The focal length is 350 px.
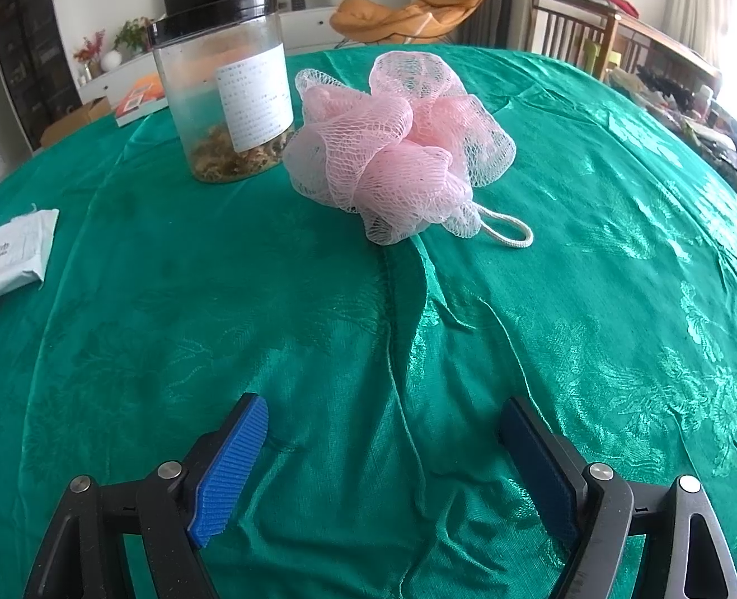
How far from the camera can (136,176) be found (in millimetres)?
233

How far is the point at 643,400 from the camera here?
11.0 cm

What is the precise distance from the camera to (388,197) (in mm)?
126

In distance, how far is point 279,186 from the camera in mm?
200

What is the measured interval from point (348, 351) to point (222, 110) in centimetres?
15.9

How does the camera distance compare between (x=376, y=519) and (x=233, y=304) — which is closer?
(x=376, y=519)

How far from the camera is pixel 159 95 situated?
327mm

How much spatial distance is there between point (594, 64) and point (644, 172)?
184.6 cm

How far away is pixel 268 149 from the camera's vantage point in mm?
207

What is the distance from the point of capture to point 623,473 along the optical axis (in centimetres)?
9.2

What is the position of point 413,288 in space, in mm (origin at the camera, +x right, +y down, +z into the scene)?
(18, -4, 141)

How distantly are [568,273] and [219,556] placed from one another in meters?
0.194

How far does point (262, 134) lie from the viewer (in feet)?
0.641

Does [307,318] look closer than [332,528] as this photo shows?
No

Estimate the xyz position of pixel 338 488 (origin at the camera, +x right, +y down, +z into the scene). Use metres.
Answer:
(-0.010, 0.062, 0.101)

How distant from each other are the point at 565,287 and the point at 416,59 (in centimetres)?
12.9

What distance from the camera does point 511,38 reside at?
170.3 centimetres

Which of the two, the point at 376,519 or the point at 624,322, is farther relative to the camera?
the point at 624,322

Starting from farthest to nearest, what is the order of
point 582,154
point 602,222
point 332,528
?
point 582,154
point 602,222
point 332,528

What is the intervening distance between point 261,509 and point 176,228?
164 millimetres

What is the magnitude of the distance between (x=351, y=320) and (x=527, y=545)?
109mm

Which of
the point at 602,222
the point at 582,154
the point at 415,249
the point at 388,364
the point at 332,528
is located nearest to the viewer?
the point at 332,528

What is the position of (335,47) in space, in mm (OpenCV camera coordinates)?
(-264, -1895, 2100)
